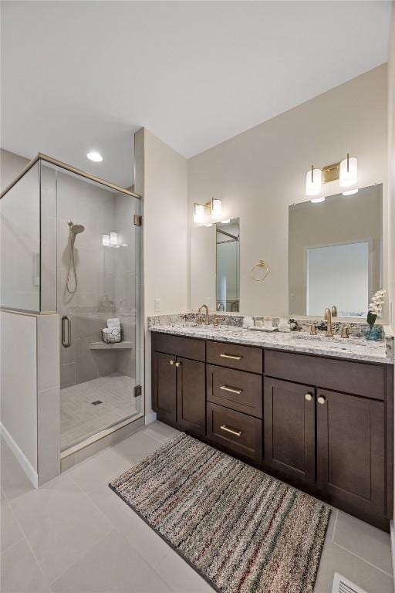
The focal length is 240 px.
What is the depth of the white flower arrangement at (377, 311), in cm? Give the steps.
Opposite edges: (380, 289), (370, 329)
Actual span ~ 26.8 cm
Span in the image = sqrt((380 - 370)**2 + (329 - 289)**2) = 41 px
Depth = focal length * actual span / span in the image = 240 * 26.8 / 41 = 156.9 cm
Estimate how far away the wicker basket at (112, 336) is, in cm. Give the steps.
Opposite edges: (101, 335), (122, 335)
Actual span ~ 18.5 cm
Span in the image = 122 - 101 = 21 px
Depth = focal length * actual span / span in the image = 240 * 18.5 / 21 = 211.4 cm
